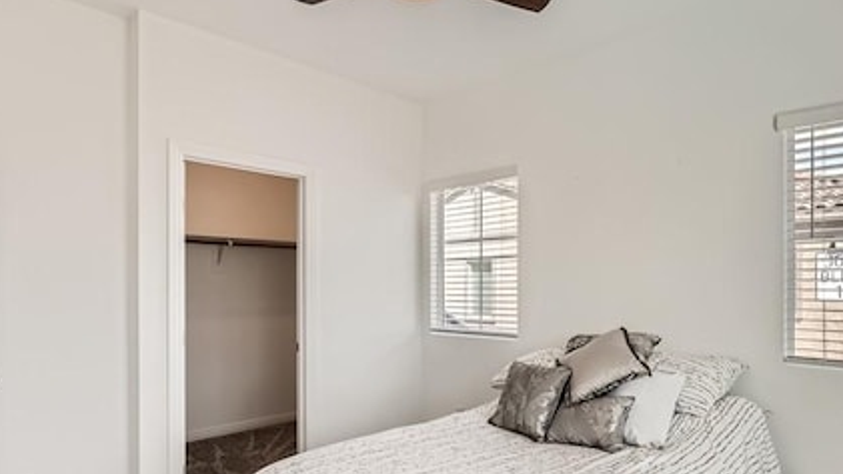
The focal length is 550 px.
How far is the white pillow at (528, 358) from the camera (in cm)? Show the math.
Endpoints: (490, 380), (562, 351)
Actual size ≈ 43.4 cm
Apparent size = √((562 - 490)² + (380 - 351)²) = 78 px
Distance from the camera = focal length × actual size / apparent size = 550 × 43.4 / 78 = 306.0 cm
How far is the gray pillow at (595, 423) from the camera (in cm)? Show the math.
Endpoints: (550, 424), (625, 423)
Actual size ≈ 32.3 cm
Apparent size = √((625 - 550)² + (424 - 423)²) = 75 px
Distance from the camera = focal length × actual size / apparent size = 550 × 32.3 / 75 = 236.9 cm
